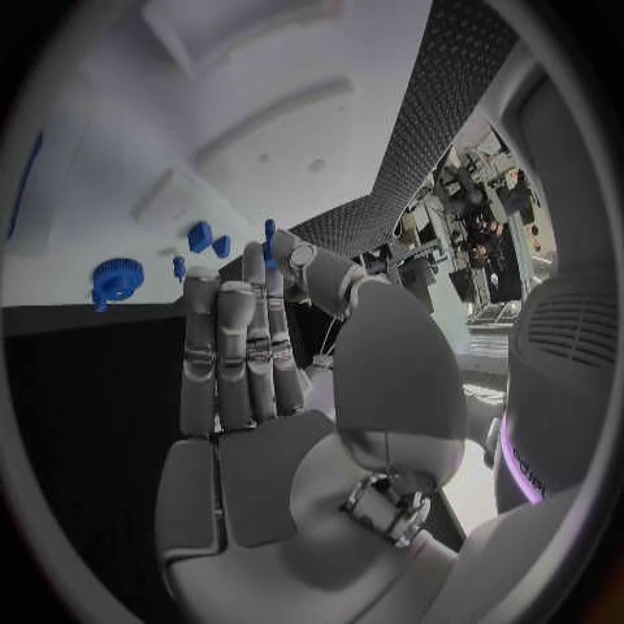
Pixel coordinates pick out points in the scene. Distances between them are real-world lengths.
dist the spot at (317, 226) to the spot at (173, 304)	319 mm
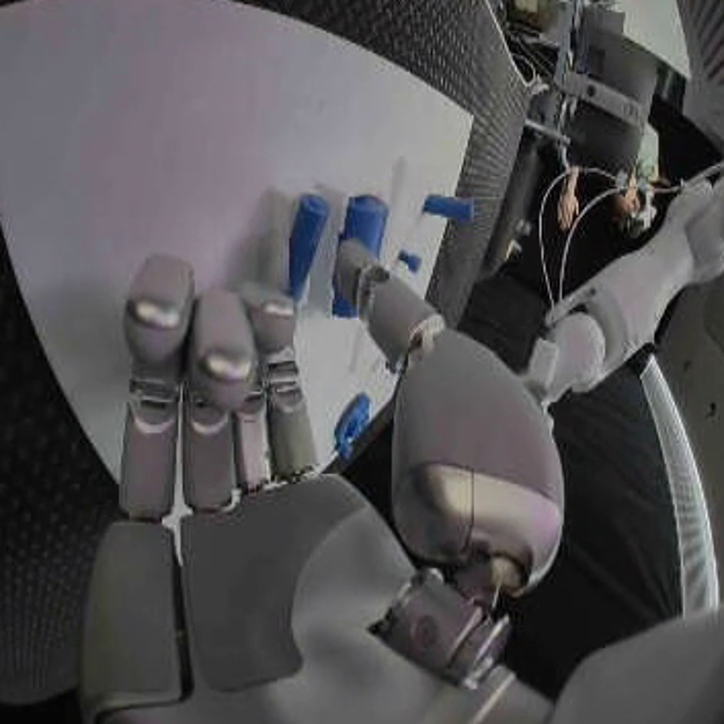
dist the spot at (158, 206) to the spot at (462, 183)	369 mm
